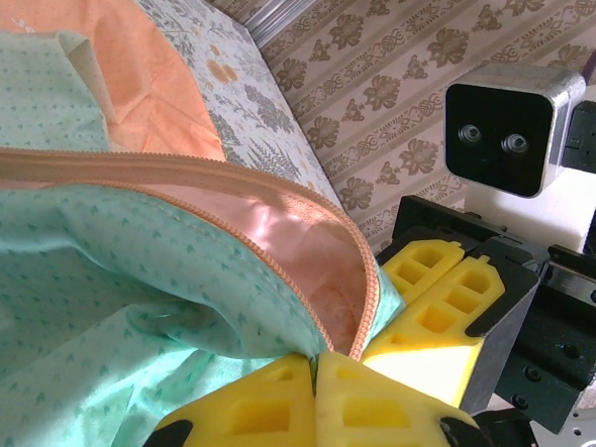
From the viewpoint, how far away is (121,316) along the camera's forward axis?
0.111m

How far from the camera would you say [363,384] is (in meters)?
0.074

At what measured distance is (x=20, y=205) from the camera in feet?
0.340

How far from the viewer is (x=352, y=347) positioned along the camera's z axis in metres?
0.111

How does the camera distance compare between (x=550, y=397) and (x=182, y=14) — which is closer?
(x=550, y=397)

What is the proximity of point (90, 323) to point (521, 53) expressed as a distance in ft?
2.385

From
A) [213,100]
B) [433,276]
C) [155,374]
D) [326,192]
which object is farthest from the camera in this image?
[326,192]

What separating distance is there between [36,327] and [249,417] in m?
0.084

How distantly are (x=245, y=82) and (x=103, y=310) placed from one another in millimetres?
579

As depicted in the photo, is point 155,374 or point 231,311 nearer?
point 231,311

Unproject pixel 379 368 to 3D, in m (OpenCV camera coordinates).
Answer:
(0.025, 0.045, 0.121)

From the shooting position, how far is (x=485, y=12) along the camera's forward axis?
642mm

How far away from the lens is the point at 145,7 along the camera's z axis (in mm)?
485

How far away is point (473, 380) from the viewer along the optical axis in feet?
0.416

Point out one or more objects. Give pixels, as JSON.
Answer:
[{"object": "orange zipper", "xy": [235, 175]}]

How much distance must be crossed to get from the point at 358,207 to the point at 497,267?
0.630 metres

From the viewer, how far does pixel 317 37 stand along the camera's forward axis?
0.780 meters

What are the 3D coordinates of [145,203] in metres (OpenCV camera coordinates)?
(-0.039, -0.005, 0.102)
